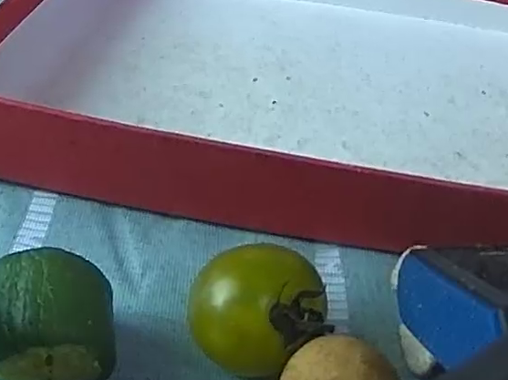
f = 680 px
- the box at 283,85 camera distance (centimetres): 28
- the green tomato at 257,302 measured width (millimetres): 33
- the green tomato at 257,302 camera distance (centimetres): 15
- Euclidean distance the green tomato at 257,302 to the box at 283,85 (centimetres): 14
